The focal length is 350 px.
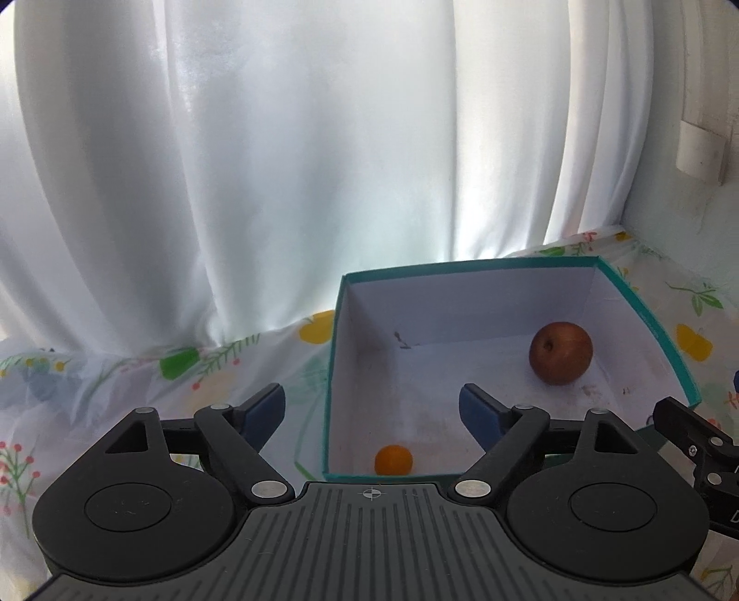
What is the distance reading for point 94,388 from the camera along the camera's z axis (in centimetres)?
33.1

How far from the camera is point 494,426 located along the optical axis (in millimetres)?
103

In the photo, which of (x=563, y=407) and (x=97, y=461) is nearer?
(x=97, y=461)

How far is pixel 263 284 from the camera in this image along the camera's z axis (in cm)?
39.3

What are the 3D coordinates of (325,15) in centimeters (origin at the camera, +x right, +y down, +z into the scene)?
(-4.0, -26.7, 23.3)

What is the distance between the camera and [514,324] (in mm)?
372

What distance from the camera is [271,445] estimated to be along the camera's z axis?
0.309 meters

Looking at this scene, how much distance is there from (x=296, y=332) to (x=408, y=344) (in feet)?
0.475

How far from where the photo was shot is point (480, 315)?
36.4 cm

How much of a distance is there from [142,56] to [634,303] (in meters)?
0.514

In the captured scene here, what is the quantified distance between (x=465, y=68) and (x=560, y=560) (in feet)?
1.334

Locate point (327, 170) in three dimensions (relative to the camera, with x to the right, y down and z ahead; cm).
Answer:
(-4.4, -14.0, 34.1)

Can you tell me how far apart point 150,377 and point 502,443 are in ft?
1.417

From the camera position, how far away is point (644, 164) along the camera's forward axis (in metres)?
0.443

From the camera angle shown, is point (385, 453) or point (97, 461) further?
point (385, 453)

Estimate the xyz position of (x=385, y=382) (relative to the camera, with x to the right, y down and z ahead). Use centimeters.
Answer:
(1.7, 8.2, 35.8)

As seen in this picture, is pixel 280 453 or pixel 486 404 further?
pixel 280 453

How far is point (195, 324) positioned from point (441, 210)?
342mm

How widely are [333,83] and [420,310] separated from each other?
249 millimetres

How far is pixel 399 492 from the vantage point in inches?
2.38

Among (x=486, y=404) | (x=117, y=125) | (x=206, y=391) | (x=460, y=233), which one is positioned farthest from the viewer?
(x=460, y=233)

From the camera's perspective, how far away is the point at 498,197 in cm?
43.1

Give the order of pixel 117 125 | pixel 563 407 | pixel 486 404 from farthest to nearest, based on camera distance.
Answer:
pixel 563 407 → pixel 117 125 → pixel 486 404
